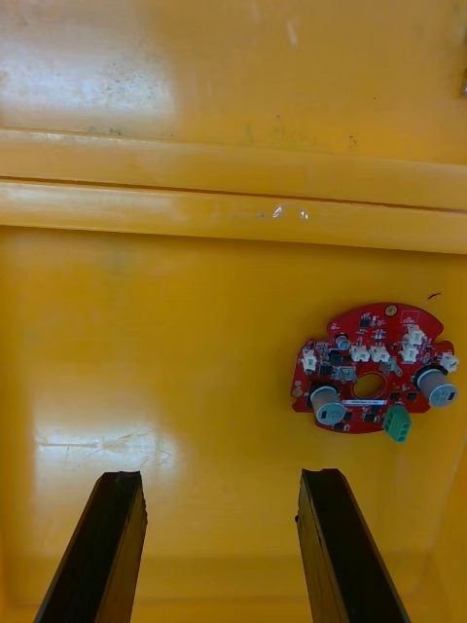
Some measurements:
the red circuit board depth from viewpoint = 20.6 centimeters
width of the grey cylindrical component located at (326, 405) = 1.5 centimeters
